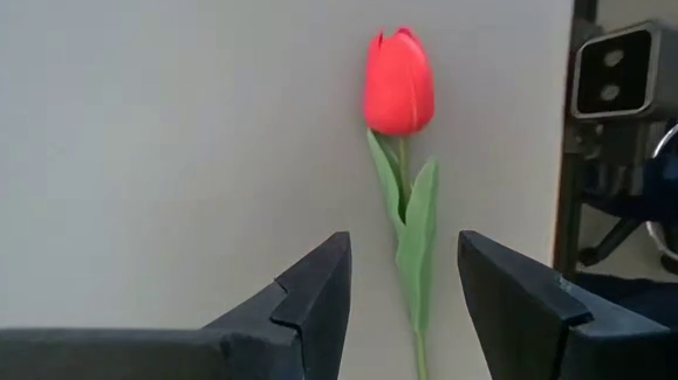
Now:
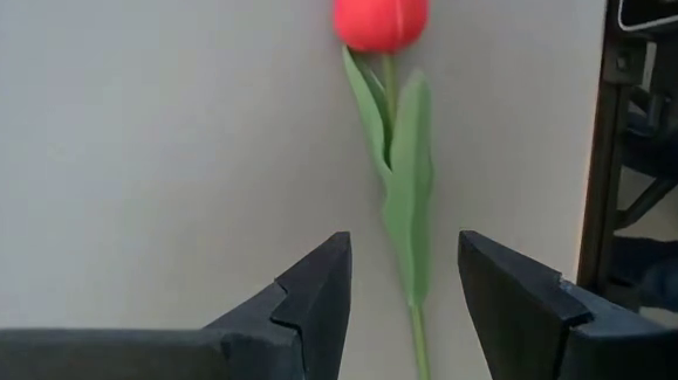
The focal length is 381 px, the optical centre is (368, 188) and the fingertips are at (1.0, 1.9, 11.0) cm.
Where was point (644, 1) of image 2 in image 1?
[591, 98]
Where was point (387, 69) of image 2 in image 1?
[401, 146]
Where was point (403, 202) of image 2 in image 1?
[412, 249]
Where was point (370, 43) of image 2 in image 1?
[391, 130]
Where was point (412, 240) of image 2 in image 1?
[418, 278]
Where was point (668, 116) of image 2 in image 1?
[613, 180]
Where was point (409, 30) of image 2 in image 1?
[421, 122]
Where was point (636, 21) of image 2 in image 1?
[587, 110]
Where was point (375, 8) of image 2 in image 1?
[396, 106]
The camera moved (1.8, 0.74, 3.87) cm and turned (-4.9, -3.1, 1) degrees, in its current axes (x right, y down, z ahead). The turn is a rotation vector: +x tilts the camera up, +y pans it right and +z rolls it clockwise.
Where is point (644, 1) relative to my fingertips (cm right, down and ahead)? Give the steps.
In image 1: (591, 98)
Lens distortion: small
Without the rotation = (591, 98) rotated by (4.9, 3.1, -1) degrees = (624, 55)
Shift in y = 55 − 1 = 54 px
Pixels from centre = 55 − 188 = -133 px
Depth = (focal length × move down − pixels from centre × move ahead) / shift = (381 × 0.74 − (-133) × 3.87) / 54 = (281.94 − (-514.71)) / 54 = 796.65 / 54 = 14.8 cm
Right of the camera ≈ 10.9 cm
Down from the camera ≈ -7.4 cm
Offset = (right, down, depth) − fingertips = (10.9, -7.4, 14.8) − (1.0, 1.9, 11.0) = (9.9, -9.3, 3.8) cm
Would closing now pinch that exact spot? no
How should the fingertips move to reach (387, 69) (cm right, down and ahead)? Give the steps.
In image 1: (401, 146)
Lens distortion: small
Without the rotation = (401, 146) rotated by (4.9, 3.1, -1) degrees = (421, 111)
Shift in y = 111 − 69 = 42 px
Pixels from centre = 111 − 188 = -77 px
Depth = (focal length × move down − pixels from centre × move ahead) / shift = (381 × 0.74 − (-77) × 3.87) / 42 = (281.94 − (-297.99)) / 42 = 579.93 / 42 = 13.8 cm
Right of the camera = (x − centre x) × depth / focal length = (387 − 368) × 13.8 / 381 = 0.7 cm
Down from the camera = (y − centre y) × depth / focal length = (69 − 188) × 13.8 / 381 = -4.3 cm
Offset = (right, down, depth) − fingertips = (0.7, -4.3, 13.8) − (1.0, 1.9, 11.0) = (-0.3, -6.2, 2.8) cm
Would closing now pinch that exact spot? no
